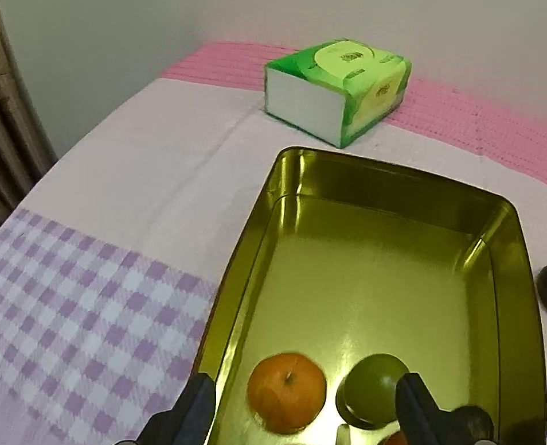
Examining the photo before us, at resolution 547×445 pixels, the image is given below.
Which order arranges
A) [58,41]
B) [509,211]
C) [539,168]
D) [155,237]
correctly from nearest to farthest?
1. [509,211]
2. [155,237]
3. [539,168]
4. [58,41]

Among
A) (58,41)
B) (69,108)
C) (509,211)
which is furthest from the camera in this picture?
(69,108)

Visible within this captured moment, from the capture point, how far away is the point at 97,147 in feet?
1.125

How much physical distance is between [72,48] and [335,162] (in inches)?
29.06

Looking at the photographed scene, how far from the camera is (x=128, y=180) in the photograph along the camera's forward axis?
11.91 inches

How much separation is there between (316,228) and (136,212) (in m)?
0.145

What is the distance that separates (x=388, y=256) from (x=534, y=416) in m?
0.145

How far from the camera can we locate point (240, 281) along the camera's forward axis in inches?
7.90

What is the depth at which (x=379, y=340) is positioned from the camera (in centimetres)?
19.9

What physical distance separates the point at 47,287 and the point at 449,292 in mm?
298

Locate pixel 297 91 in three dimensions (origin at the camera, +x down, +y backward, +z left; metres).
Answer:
(-0.124, -0.318, -0.020)

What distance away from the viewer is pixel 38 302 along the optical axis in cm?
22.3

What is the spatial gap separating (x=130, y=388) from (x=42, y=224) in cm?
18.4

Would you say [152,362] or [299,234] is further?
[299,234]

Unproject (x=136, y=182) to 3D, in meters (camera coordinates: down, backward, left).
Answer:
(-0.039, -0.300, 0.122)

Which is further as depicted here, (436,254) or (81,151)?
(81,151)

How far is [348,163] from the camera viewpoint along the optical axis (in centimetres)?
24.1

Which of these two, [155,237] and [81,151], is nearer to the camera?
[155,237]

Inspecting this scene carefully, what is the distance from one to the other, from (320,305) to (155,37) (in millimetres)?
588

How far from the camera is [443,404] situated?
17.0 cm

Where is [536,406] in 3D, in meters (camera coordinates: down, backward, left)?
(0.089, -0.127, -0.137)

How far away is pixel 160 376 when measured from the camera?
0.611 feet

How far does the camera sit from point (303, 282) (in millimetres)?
227
